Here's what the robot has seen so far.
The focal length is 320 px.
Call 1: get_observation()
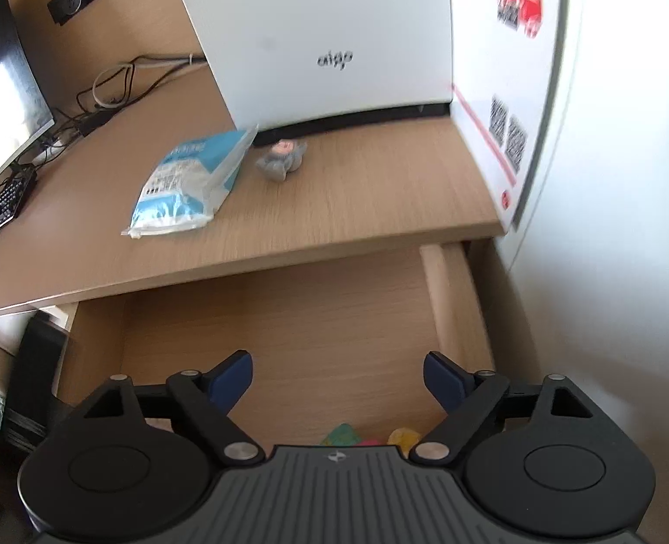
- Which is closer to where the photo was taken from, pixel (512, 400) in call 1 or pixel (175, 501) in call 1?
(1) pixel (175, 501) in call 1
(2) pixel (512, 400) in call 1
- (1) pixel (175, 501) in call 1
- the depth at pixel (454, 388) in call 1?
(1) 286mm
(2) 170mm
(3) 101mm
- (3) 101mm
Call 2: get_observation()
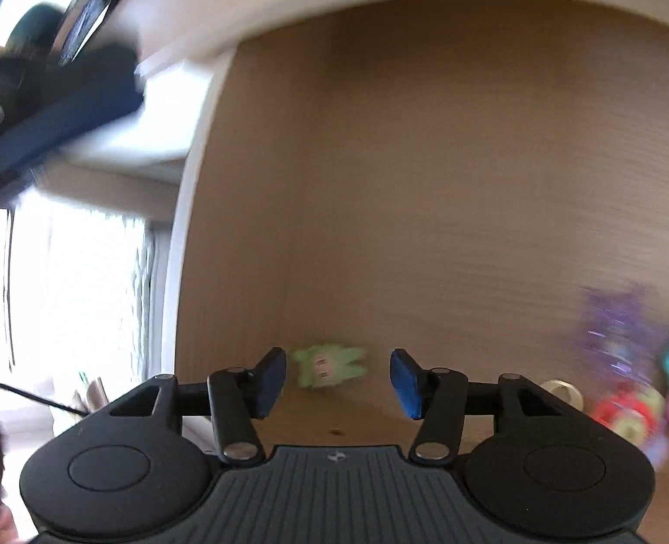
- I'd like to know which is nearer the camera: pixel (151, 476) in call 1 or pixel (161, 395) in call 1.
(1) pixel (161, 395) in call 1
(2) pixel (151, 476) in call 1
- (2) pixel (151, 476) in call 1
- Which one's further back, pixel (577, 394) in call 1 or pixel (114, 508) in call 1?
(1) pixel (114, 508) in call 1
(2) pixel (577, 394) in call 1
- (2) pixel (577, 394) in call 1
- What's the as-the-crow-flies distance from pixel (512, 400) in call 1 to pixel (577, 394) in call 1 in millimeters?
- 20mm
